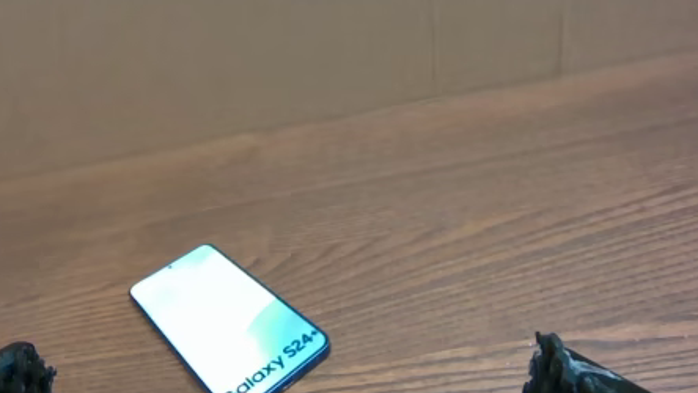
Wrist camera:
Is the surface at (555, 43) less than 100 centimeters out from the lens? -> yes
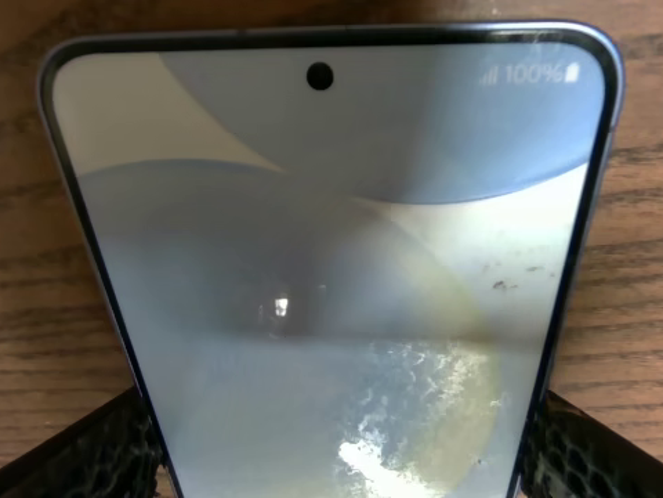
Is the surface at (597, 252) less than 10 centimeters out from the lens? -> yes
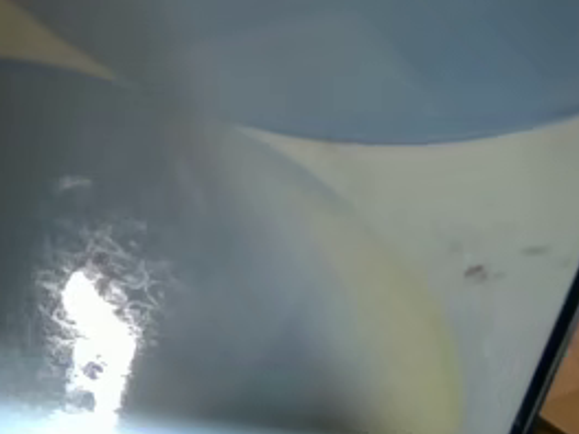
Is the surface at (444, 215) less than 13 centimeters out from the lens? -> yes
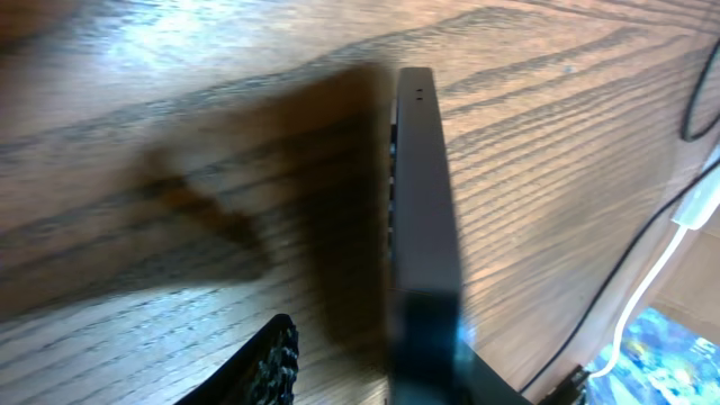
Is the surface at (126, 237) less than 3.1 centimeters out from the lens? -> no
